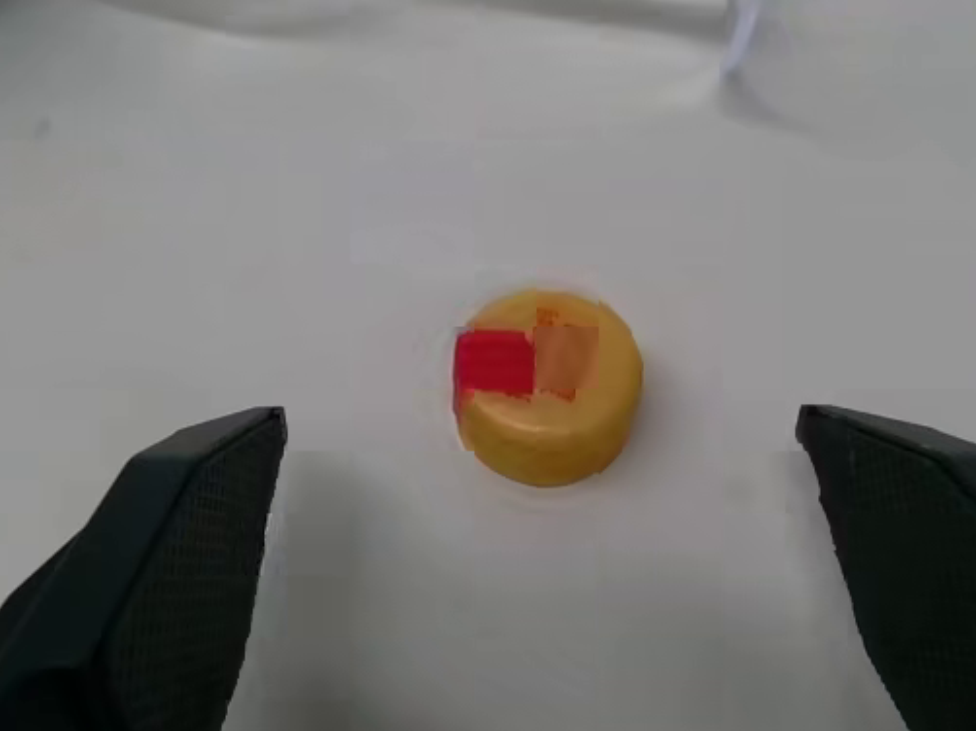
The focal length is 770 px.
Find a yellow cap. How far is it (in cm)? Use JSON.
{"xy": [545, 424], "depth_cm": 10.1}
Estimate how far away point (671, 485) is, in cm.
10.9
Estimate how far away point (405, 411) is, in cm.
11.8
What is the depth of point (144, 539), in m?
0.064
